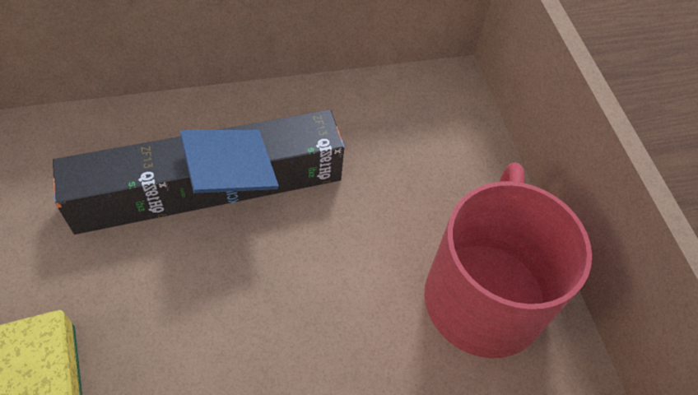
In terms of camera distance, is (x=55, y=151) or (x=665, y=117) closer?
(x=55, y=151)

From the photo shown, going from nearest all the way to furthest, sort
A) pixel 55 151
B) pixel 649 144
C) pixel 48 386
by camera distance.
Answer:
pixel 48 386 < pixel 55 151 < pixel 649 144

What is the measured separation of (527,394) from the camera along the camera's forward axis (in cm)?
41.3

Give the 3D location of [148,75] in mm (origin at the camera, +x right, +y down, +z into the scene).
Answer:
(-165, -100, 516)

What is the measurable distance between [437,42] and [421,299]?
24.0 cm

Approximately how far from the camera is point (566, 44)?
42.6cm

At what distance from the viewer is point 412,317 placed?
43.7 centimetres

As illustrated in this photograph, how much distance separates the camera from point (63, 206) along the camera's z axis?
42.4cm

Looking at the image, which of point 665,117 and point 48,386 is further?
point 665,117

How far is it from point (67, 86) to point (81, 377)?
0.24 metres

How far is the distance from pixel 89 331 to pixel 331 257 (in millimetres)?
171

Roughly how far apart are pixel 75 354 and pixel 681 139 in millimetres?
508

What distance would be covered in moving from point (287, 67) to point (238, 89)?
4.6cm

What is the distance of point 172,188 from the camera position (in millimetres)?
441

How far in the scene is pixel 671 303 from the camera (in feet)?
1.17

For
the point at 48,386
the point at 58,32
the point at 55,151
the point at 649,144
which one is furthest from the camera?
the point at 649,144

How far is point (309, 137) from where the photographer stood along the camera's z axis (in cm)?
46.0

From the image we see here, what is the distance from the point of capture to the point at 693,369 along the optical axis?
348 millimetres

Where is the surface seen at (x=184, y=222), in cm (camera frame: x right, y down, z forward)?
(-12.2, 1.9, 46.6)

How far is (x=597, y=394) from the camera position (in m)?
0.42

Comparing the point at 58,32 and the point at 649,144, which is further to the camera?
the point at 649,144

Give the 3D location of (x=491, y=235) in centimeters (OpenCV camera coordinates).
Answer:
(10.3, 2.8, 45.3)

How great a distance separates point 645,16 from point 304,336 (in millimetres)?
476
